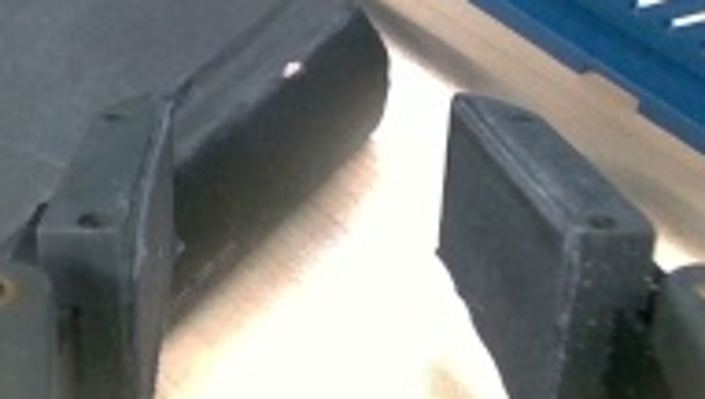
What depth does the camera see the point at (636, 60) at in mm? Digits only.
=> 147
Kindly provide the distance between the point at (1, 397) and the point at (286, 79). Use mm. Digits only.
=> 55
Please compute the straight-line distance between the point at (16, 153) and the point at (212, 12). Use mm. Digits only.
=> 30
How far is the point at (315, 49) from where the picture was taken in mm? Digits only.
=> 100
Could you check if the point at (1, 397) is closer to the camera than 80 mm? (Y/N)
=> Y.
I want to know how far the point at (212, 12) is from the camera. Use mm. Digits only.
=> 101
